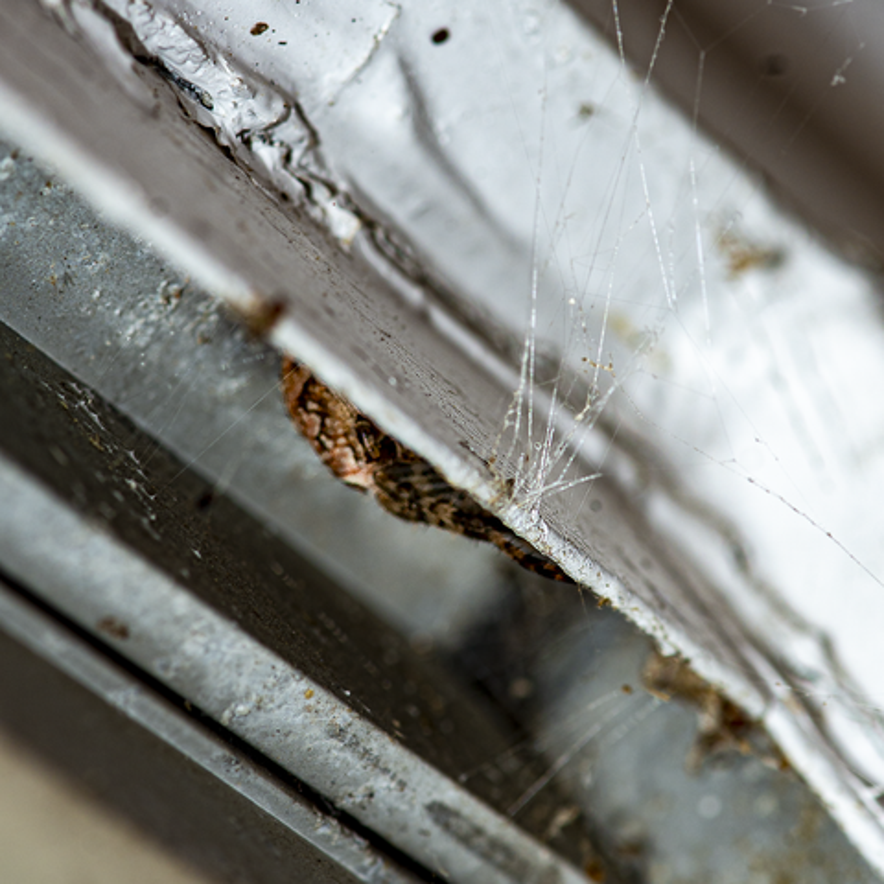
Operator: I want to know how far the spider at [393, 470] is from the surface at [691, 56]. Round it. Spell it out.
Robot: One inch
